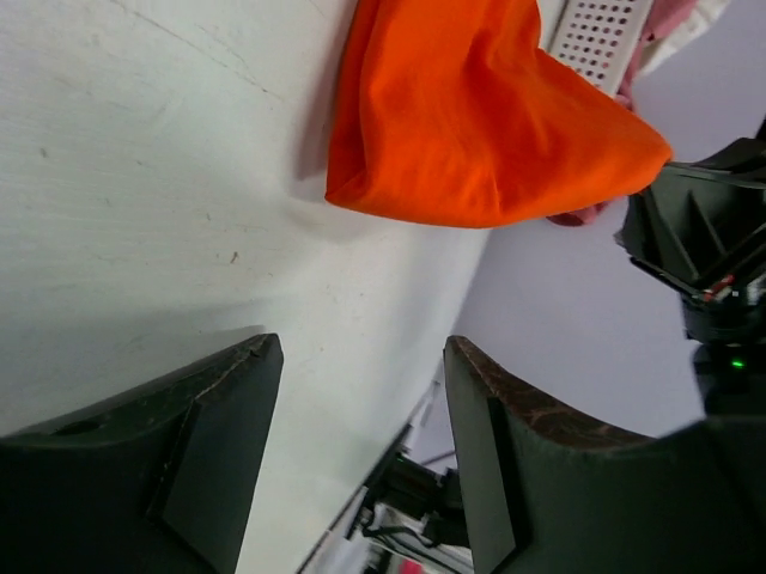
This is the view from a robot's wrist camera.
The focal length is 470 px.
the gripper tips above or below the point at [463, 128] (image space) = below
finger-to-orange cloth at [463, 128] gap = 8.8 centimetres
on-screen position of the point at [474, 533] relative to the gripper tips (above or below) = below
